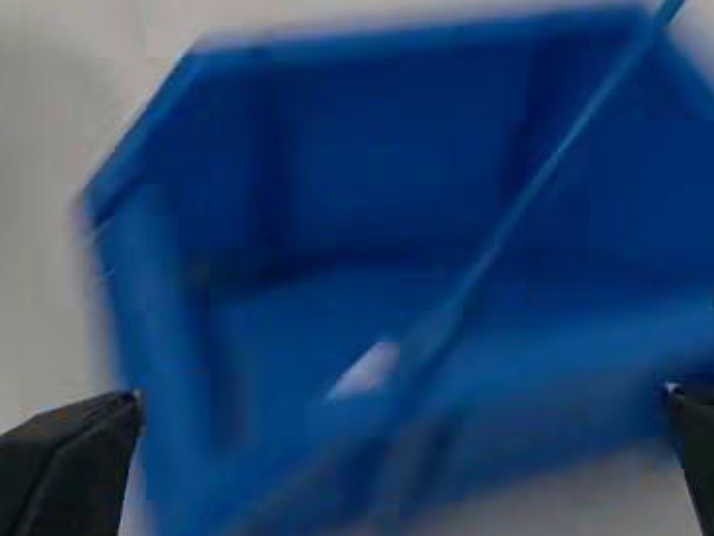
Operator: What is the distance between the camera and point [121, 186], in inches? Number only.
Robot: 8.3
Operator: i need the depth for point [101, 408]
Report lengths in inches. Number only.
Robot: 3.6
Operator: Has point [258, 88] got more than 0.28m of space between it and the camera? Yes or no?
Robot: No.
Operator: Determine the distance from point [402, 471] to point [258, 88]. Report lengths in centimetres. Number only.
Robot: 10.7
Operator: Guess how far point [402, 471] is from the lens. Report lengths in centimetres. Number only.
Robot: 18.3
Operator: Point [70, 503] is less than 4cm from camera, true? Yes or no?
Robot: No.
